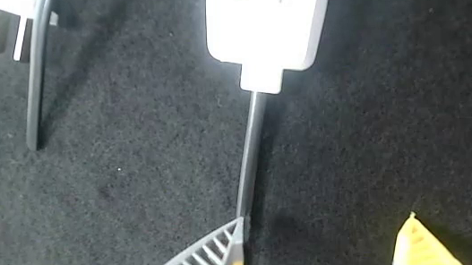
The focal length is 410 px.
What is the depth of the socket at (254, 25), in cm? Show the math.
True size ≈ 3.1 cm
Opposite edges: (206, 25), (321, 25)
Apparent size = 321 - 206 = 115 px
Distance = focal length * true size / apparent size = 410 * 3.1 / 115 = 11.1 cm
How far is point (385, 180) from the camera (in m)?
0.119
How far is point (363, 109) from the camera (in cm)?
11.8
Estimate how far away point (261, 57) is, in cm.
11.0
